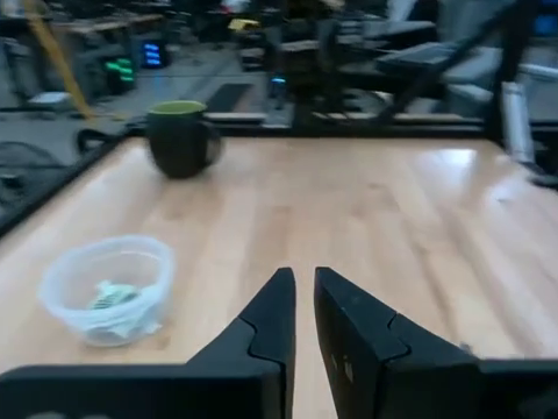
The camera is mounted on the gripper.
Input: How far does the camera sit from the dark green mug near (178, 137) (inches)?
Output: The depth is 21.6 in.
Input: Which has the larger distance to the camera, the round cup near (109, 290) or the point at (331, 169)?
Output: The point at (331, 169) lies farther out.
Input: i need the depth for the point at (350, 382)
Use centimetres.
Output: Estimated at 7.6 cm.
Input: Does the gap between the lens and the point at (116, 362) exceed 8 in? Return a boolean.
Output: true
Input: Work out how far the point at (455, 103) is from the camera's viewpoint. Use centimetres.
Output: 97.1 cm.
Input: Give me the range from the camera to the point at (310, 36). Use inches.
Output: Close to 21.6 in.
